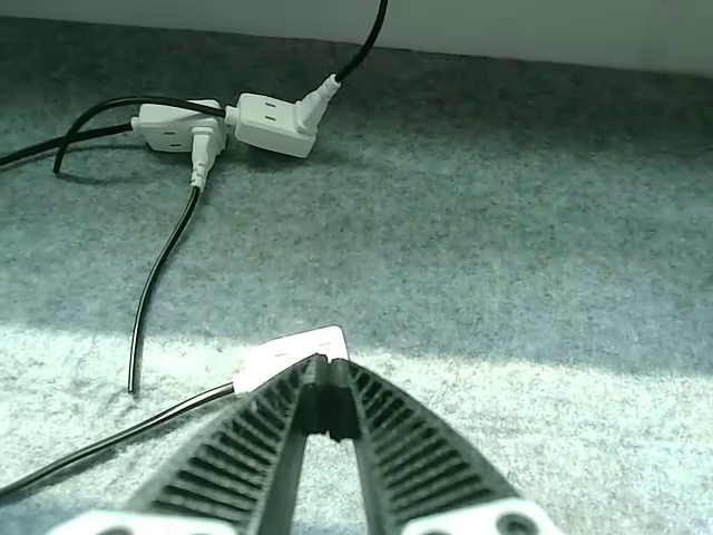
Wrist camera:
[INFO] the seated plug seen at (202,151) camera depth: 30.9 centimetres
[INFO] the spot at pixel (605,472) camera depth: 24.1 centimetres
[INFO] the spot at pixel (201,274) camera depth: 28.5 centimetres
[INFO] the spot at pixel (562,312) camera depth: 28.6 centimetres
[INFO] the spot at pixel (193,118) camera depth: 31.1 centimetres
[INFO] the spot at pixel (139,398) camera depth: 24.6 centimetres
